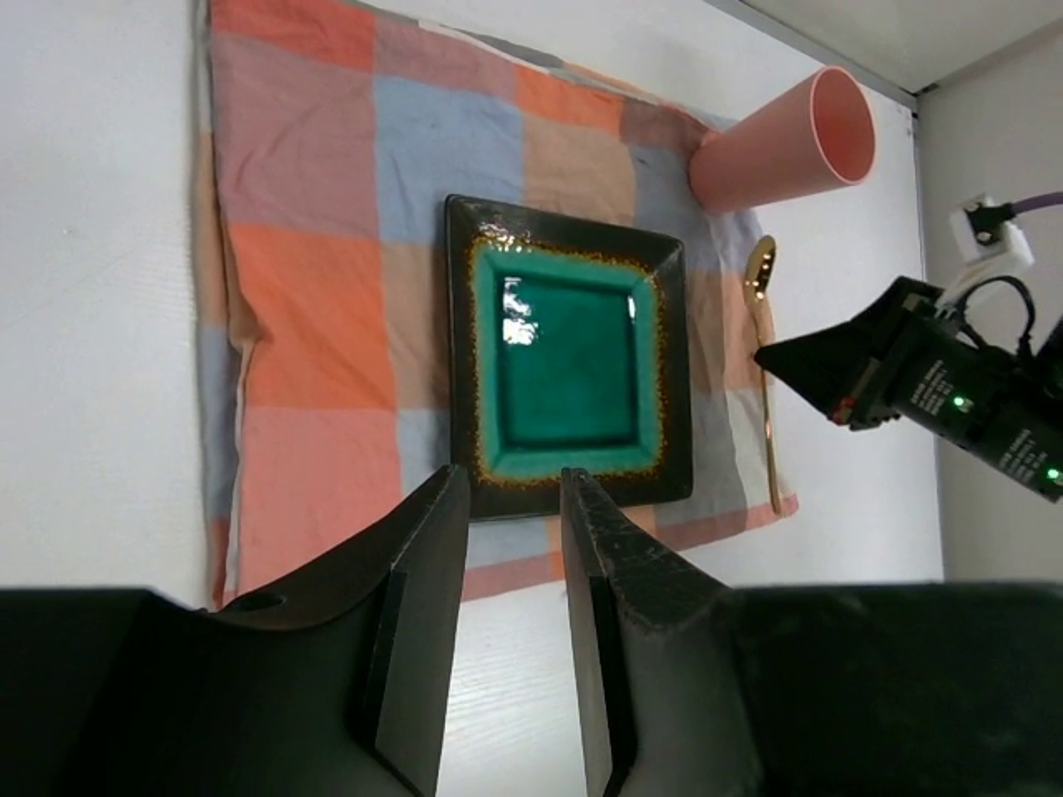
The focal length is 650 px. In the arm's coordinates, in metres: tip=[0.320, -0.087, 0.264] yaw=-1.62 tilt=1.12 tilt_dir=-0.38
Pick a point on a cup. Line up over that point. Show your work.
Cup: pixel (781, 141)
Going straight down, the gripper lands at: (282, 486)
Gap right in the image ≈ 0.318 m
Gap up in the image ≈ 0.248 m
Image right, in the arm's axes = (cos(yaw), sin(yaw)) = (cos(-1.62), sin(-1.62)) = (-0.049, -0.999)
Image up, in the arm's axes = (-sin(yaw), cos(yaw)) = (0.999, -0.049)
Move = gap right × image right + gap up × image up = 0.318 × (-0.049, -0.999) + 0.248 × (0.999, -0.049) = (0.232, -0.330) m
New position = tip + move = (0.320, -0.087) + (0.232, -0.330) = (0.552, -0.417) m
Length of the move = √(0.232² + (-0.330)²) = 0.403 m
Lined up before the move (within 0.02 m)? 0.403 ≥ 0.02, so no
